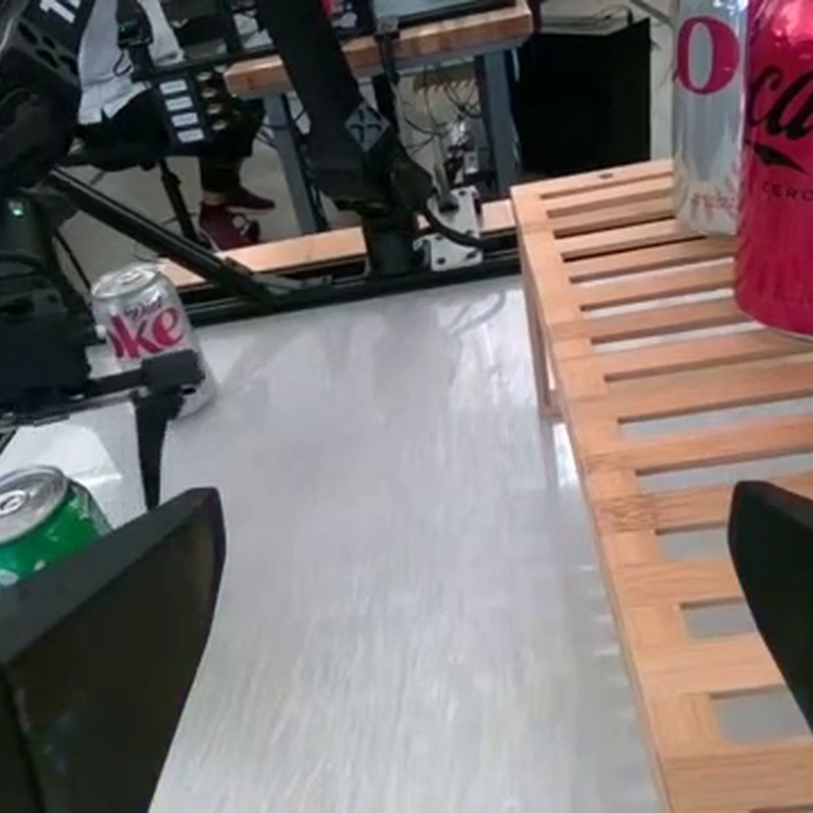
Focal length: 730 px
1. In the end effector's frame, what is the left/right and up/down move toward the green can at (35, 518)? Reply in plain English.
Move 0.205 m left and 0.130 m down.
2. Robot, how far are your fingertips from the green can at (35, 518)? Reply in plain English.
It's 0.338 m.
